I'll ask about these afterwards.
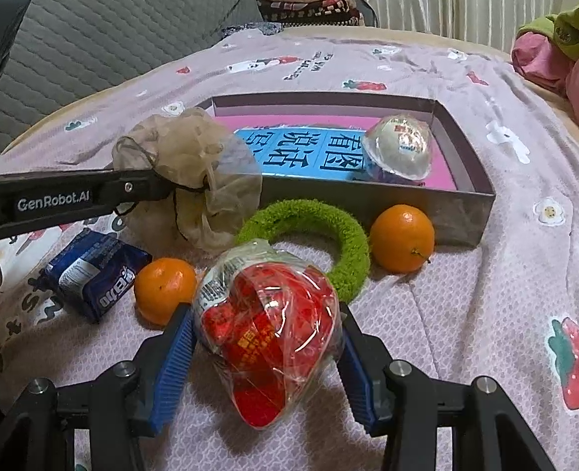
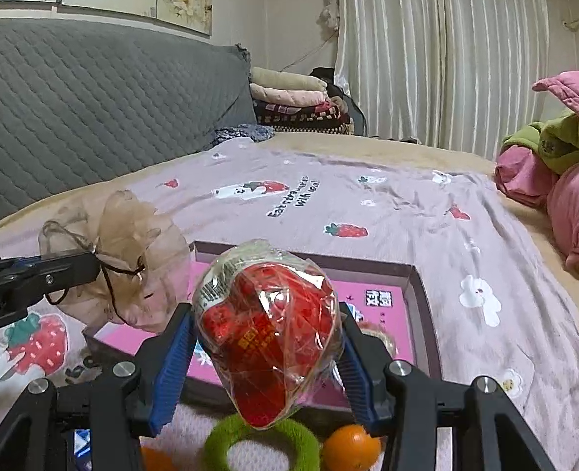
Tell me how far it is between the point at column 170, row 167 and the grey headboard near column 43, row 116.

That's roughly 44cm.

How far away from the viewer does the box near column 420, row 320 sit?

About 29cm from the camera.

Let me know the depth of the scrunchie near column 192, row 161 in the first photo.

16cm, roughly.

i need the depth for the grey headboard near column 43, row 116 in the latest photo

Estimated at 58cm.

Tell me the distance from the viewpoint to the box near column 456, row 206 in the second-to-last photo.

16cm from the camera.

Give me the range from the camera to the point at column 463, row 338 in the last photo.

That's 27cm.

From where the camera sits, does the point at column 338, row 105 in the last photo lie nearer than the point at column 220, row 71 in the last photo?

no

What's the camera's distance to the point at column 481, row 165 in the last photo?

That's 113cm.

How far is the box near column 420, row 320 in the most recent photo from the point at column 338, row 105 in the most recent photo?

Looks like 207cm.

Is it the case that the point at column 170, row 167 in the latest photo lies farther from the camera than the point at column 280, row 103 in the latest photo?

no

